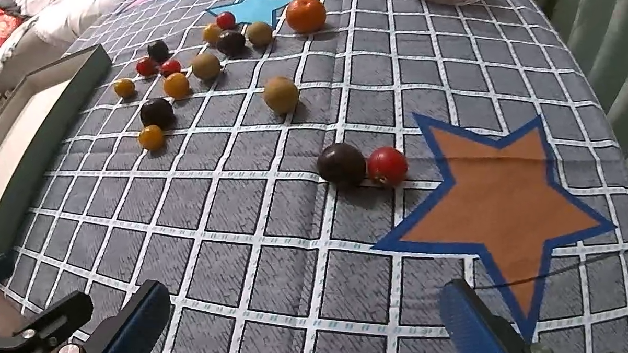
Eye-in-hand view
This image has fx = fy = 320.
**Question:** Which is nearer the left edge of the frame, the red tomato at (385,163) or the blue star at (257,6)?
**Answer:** the blue star

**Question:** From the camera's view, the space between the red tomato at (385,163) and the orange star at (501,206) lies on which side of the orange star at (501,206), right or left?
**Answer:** left

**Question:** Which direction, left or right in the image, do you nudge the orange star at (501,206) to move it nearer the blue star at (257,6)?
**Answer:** left

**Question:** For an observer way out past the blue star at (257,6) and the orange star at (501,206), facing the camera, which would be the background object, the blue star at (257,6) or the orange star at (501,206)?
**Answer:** the orange star

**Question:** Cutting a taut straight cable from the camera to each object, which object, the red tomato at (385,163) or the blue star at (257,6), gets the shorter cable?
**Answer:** the red tomato

